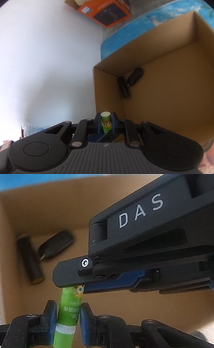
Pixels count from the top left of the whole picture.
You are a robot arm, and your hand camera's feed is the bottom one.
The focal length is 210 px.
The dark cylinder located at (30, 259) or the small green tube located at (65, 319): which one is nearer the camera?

small green tube

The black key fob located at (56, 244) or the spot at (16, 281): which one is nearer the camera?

spot at (16, 281)

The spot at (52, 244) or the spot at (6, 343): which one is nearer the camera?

spot at (6, 343)

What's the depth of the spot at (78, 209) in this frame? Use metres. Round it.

0.29

